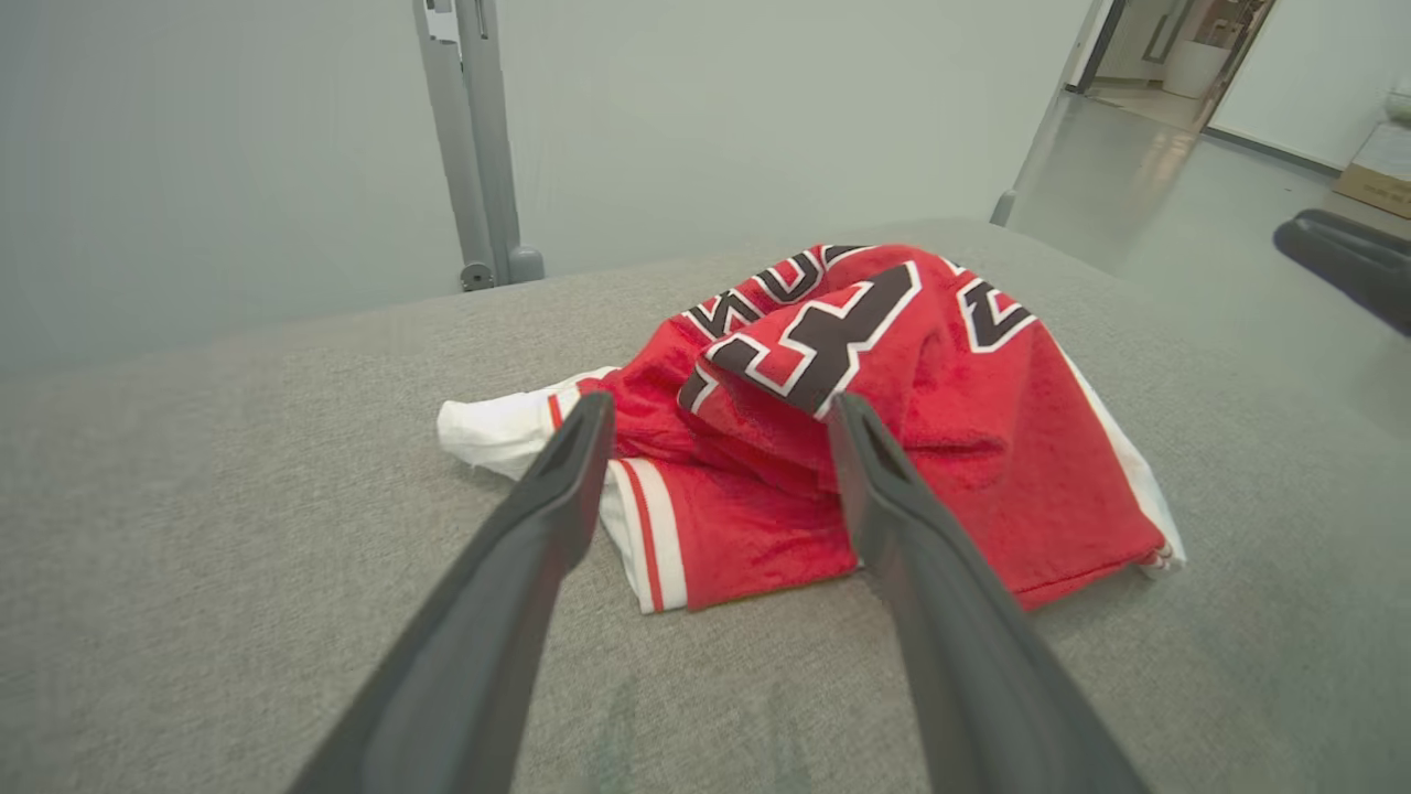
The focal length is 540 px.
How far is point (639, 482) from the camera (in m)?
0.195
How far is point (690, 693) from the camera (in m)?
0.171
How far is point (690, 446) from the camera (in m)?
0.208
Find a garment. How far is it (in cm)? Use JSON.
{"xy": [869, 321], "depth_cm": 16.6}
